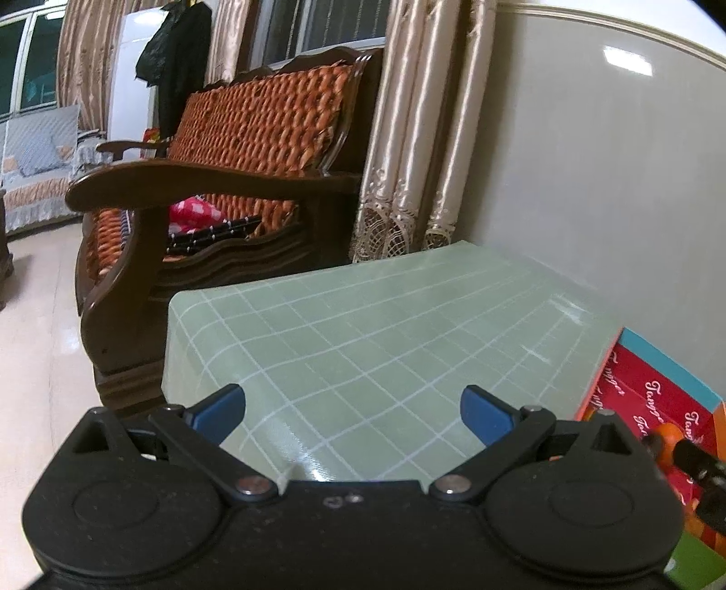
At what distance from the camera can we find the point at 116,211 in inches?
30.54

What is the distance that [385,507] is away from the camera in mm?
55

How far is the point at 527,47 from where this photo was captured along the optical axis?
44.5 cm

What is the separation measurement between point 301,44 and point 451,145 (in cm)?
100.7

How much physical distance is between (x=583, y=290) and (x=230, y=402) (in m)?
0.596

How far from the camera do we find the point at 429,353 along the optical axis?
0.285m

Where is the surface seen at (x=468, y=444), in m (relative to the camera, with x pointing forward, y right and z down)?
(0.199, 0.073, 0.091)

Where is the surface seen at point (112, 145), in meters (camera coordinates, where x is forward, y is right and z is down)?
(1.387, -1.388, -0.915)

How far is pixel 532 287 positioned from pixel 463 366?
286 millimetres

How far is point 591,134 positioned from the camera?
420mm

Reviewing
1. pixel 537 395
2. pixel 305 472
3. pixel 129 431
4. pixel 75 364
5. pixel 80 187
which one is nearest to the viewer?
pixel 129 431

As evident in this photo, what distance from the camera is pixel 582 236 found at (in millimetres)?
486

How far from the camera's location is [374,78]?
23.89 inches

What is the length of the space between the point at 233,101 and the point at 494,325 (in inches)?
48.67

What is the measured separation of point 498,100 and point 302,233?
0.507 m

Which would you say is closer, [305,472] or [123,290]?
[305,472]

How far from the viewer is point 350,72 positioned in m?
0.622

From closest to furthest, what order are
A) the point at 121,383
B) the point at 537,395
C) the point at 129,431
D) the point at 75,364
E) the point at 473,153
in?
the point at 129,431 → the point at 537,395 → the point at 121,383 → the point at 473,153 → the point at 75,364

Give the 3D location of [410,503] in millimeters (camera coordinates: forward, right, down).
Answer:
(55, 10, 37)

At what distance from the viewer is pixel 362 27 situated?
0.840 m

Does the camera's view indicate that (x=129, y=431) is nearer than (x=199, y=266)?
Yes

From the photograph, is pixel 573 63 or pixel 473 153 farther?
pixel 473 153

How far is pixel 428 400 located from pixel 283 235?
0.562 meters
